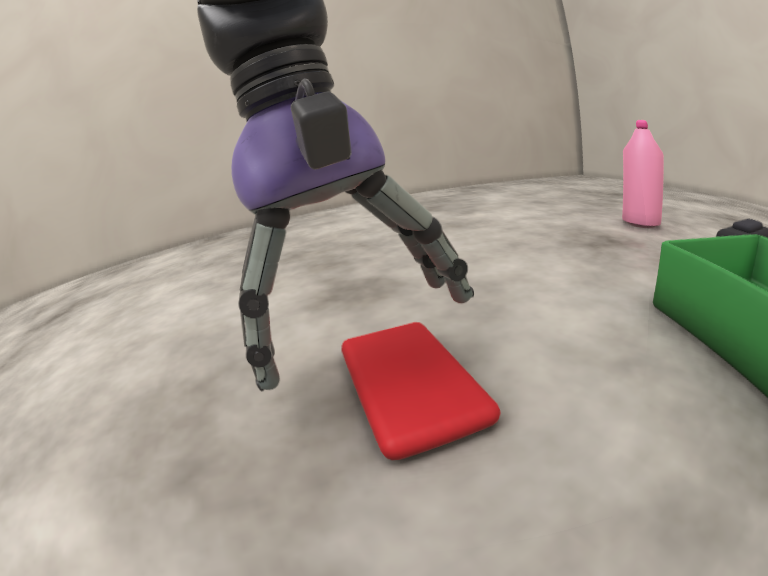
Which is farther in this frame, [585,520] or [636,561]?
[585,520]

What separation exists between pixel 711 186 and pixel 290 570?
207.6 cm

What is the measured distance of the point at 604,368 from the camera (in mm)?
225

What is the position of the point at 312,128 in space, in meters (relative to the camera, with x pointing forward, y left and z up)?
(0.108, 0.025, 0.056)

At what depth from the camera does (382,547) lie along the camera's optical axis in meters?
0.129

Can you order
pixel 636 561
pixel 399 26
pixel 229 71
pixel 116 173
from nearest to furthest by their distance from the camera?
pixel 636 561
pixel 229 71
pixel 116 173
pixel 399 26

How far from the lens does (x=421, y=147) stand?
137.5cm

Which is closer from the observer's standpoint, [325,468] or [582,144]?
[325,468]

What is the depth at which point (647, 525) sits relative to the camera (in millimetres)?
102

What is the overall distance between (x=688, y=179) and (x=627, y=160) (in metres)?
1.288

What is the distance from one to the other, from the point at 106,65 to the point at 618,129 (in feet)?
8.211

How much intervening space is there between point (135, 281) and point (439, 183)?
4.121ft

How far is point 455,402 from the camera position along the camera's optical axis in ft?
0.655

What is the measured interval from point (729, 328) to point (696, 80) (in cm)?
184.3

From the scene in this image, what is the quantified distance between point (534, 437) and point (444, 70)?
61.91 inches

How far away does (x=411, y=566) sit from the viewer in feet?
0.387

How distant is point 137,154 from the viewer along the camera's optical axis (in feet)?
2.956

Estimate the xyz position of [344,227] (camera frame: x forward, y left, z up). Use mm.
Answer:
(872, 104, 159)

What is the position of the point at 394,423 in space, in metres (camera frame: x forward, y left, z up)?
(0.190, -0.006, -0.081)

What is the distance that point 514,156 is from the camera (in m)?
1.614

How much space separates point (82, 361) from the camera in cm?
32.4

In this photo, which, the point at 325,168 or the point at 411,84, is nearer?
the point at 325,168

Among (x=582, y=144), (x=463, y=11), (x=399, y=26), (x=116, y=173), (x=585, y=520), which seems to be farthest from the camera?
(x=582, y=144)
